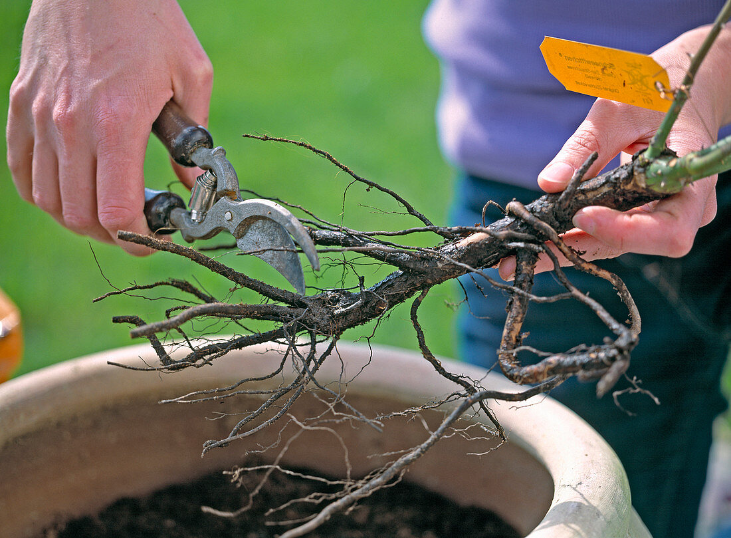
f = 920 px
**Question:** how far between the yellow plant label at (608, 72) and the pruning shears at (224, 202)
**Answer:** 24.4 cm

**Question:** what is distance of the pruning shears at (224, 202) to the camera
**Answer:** 58.1 cm

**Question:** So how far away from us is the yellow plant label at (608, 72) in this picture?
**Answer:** 51.1 cm

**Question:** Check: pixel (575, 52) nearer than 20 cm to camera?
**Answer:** No

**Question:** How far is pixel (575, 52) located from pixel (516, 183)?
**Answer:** 28.7 cm

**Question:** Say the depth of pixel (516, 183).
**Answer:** 79.7 cm

